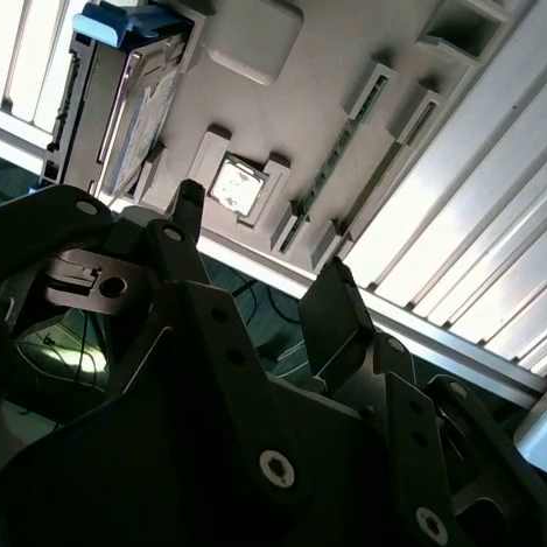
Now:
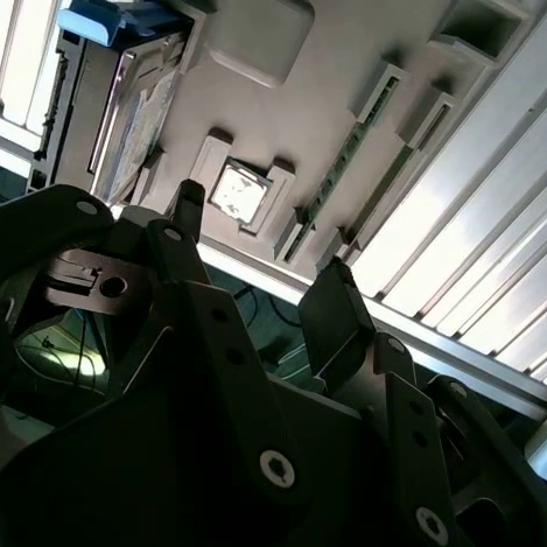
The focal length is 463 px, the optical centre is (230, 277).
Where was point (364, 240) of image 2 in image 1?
[357, 232]
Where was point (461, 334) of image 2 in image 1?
[451, 323]
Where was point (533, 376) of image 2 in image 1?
[521, 364]
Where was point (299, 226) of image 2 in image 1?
[294, 218]
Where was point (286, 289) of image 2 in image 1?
[282, 280]
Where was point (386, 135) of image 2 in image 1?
[376, 131]
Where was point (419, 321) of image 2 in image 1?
[410, 311]
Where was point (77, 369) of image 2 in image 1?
[78, 365]
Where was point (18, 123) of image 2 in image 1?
[26, 119]
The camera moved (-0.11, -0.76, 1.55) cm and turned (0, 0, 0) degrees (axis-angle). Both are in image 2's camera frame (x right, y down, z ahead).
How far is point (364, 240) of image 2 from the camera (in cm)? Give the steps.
Match in image 1: (357, 232)
Lens distortion: small
Corrected for the turn = (357, 232) rotated by (0, 0, 0) degrees = (357, 232)
Disparity in y = 232 - 240 = -8 px, too small to triangulate
Depth by eye: about 34.3 cm
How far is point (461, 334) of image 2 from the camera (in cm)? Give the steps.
Match in image 1: (451, 323)
Lens distortion: small
Corrected for the turn = (451, 323) rotated by (0, 0, 0) degrees = (451, 323)
Disparity in y = 323 - 334 = -11 px
Pixels from centre = 323 - 277 = 46 px
Depth = (focal length * move down - pixels from centre * move ahead) / disparity = (463 * (-0.76) - 46 * 1.55) / (-11) = (-351.88 - 71.3) / (-11) = -423.18 / (-11) = 38.5 cm
